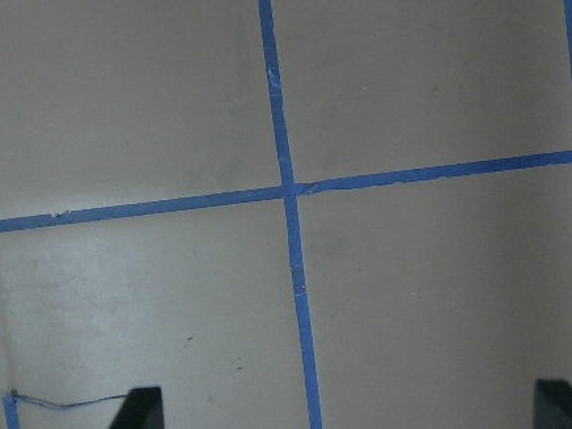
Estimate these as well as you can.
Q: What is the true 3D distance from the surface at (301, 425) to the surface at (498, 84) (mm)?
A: 318 mm.
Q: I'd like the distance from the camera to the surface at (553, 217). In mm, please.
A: 484 mm.
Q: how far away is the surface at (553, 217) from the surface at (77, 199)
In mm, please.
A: 380 mm.
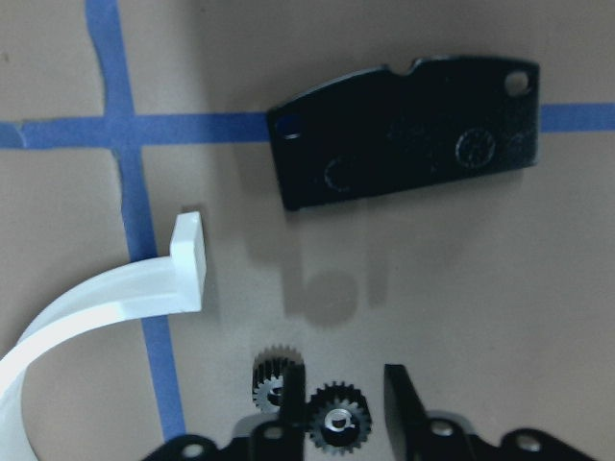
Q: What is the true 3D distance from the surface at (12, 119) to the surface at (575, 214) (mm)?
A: 202 mm.
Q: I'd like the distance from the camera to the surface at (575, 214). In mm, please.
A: 174 mm.
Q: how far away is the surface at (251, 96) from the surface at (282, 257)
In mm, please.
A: 59 mm.
